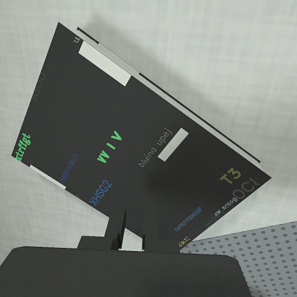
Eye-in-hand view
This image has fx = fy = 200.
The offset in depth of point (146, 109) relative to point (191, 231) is -39 millimeters.
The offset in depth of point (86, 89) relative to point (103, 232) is -96 millimeters.
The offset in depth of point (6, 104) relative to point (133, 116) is 44 millimeters.
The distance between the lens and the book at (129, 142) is 151 millimeters.
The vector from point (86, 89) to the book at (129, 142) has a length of 48 millimeters.
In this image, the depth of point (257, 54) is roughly 134 millimeters.
